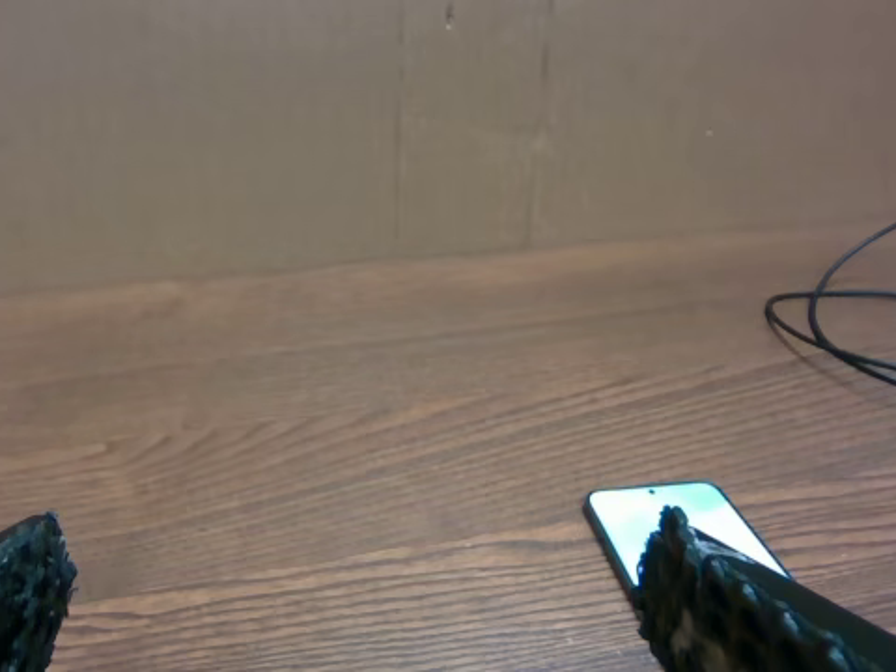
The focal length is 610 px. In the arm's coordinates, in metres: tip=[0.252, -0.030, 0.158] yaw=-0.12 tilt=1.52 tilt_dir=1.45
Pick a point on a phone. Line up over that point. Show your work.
Phone: pixel (624, 506)
Spot straight below the gripper: below the picture
Error right in the picture: about 0.136 m
Error up in the picture: about 0.168 m
Picture right, in the arm's axes = (cos(yaw), sin(yaw)) = (cos(-0.12), sin(-0.12)) = (0.993, -0.120)
Picture up, in the arm's axes = (-sin(yaw), cos(yaw)) = (0.120, 0.993)
Move = error right * picture right + error up * picture up = 0.136 * (0.993, -0.120) + 0.168 * (0.120, 0.993) = (0.155, 0.151) m
Goal = tip + move = (0.252, -0.030) + (0.155, 0.151) = (0.407, 0.121) m
Length of the move = sqrt(0.155^2 + 0.151^2) = 0.216 m
Already lined up (within 0.02 m)? 0.216 >= 0.02, so no
